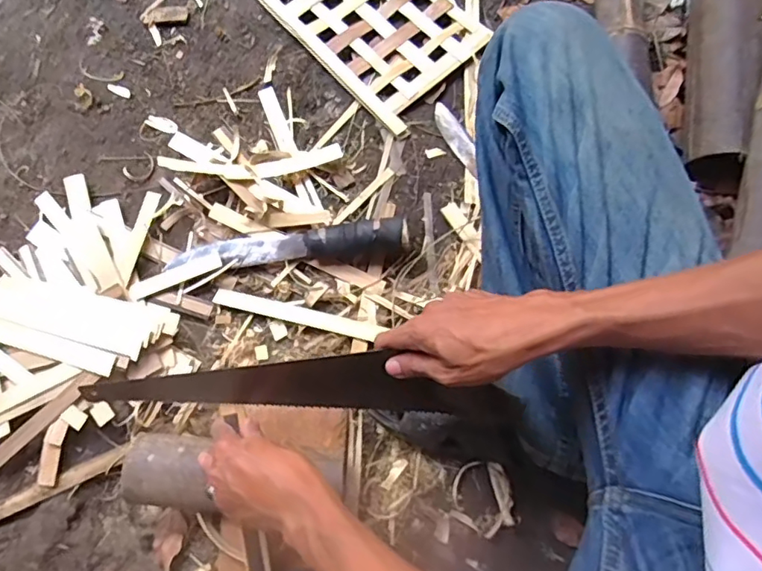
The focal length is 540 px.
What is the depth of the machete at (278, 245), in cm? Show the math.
Opposite edges: (175, 257), (421, 238)
Physical size ≈ 31.6 cm
Apparent size = sqrt((421 - 175)^2 + (257 - 238)^2) = 247 px
Depth = focal length * physical size / apparent size = 540 * 31.6 / 247 = 69.1 cm
